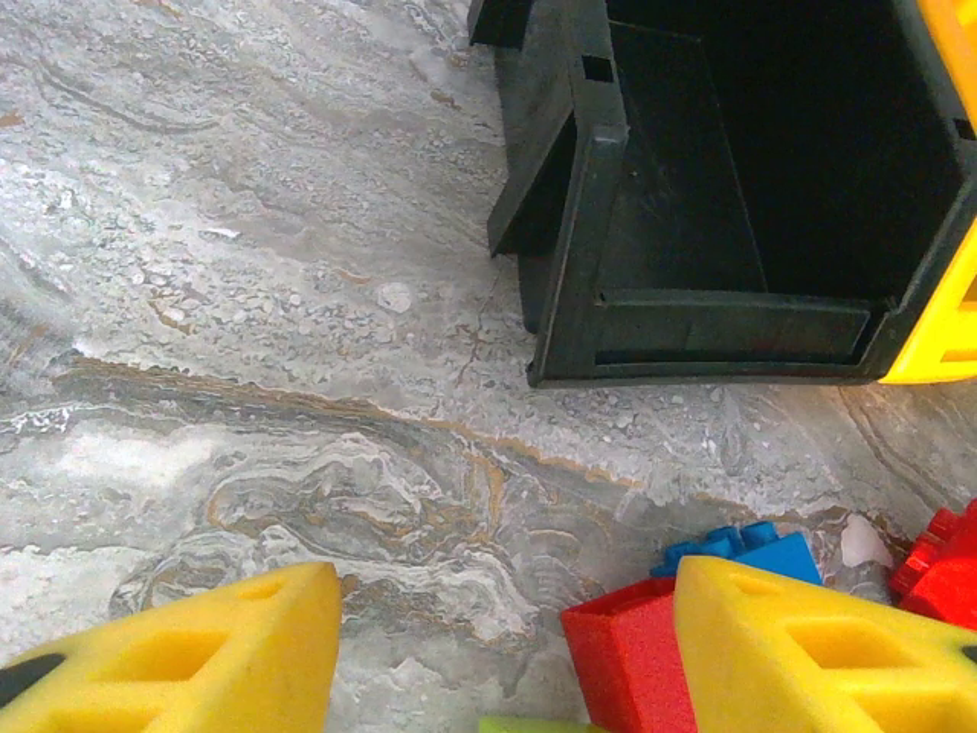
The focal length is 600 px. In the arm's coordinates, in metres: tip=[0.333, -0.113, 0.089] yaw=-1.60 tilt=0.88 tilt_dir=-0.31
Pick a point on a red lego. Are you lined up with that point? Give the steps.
Red lego: at (626, 658)
Where the gripper would land if lowered straight down: (418, 600)
Offset right in the picture ≈ 0.044 m
Offset up in the picture ≈ -0.013 m
Picture right, in the arm's axes = (cos(yaw), sin(yaw)) = (cos(-1.60), sin(-1.60)) = (-0.029, -1.000)
Picture up, in the arm's axes = (-sin(yaw), cos(yaw)) = (1.000, -0.029)
Move = offset right · picture right + offset up · picture up = 0.044 · (-0.029, -1.000) + (-0.013) · (1.000, -0.029) = (-0.014, -0.044) m
New position = tip + move = (0.333, -0.113) + (-0.014, -0.044) = (0.319, -0.157) m
Distance to move = √((-0.014)² + (-0.044)²) = 0.046 m
Lined up (within 0.02 m)? 0.046 ≥ 0.02, so no
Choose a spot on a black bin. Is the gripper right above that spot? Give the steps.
Black bin: at (718, 200)
Where the gripper would land if lowered straight down: (418, 600)
Offset right in the picture ≈ 0.111 m
Offset up in the picture ≈ 0.147 m
Picture right, in the arm's axes = (cos(yaw), sin(yaw)) = (cos(-1.60), sin(-1.60)) = (-0.029, -1.000)
Picture up, in the arm's axes = (-sin(yaw), cos(yaw)) = (1.000, -0.029)
Move = offset right · picture right + offset up · picture up = 0.111 · (-0.029, -1.000) + 0.147 · (1.000, -0.029) = (0.144, -0.115) m
New position = tip + move = (0.333, -0.113) + (0.144, -0.115) = (0.477, -0.228) m
Distance to move = √(0.144² + (-0.115)²) = 0.184 m
Lined up (within 0.02 m)? 0.184 ≥ 0.02, so no
